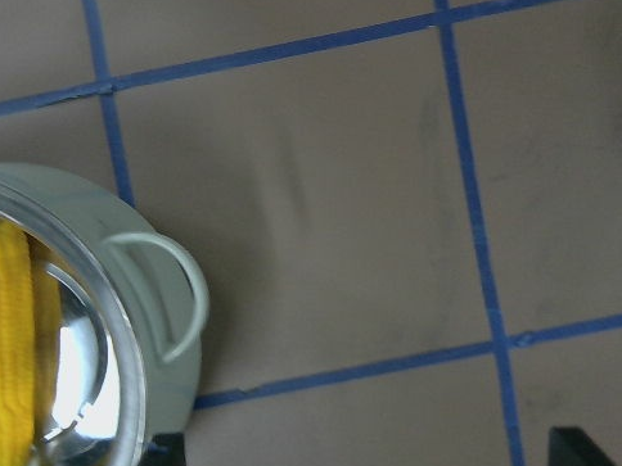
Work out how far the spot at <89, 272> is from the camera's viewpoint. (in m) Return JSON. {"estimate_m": 0.299}
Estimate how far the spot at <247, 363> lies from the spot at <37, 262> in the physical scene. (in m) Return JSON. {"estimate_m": 0.158}
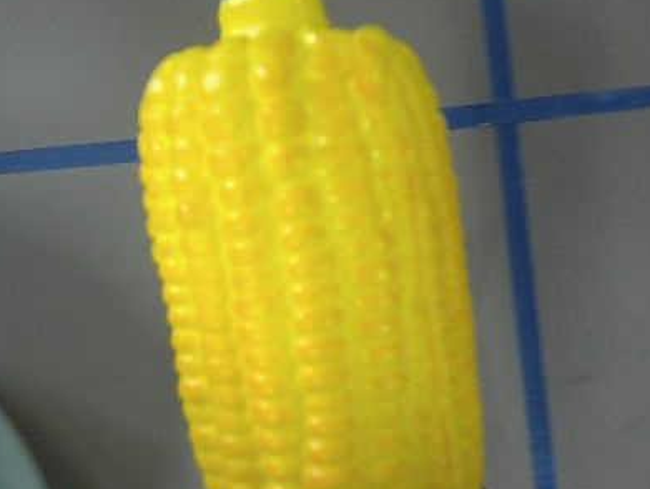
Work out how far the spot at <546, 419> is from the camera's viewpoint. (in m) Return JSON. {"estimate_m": 0.340}
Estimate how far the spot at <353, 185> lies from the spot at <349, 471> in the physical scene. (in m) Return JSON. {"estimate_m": 0.042}
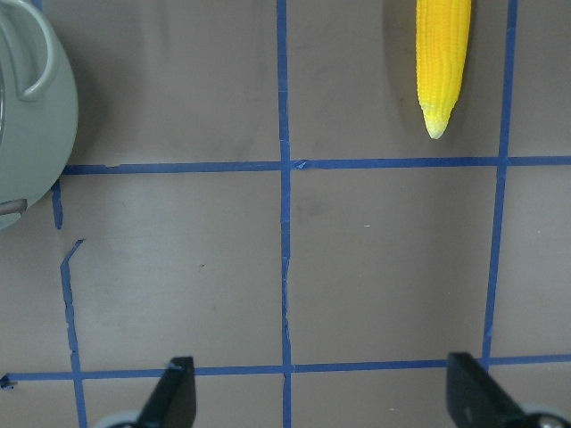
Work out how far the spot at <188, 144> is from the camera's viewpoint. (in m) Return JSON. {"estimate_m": 0.438}
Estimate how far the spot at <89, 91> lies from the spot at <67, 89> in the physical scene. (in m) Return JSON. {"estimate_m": 0.047}
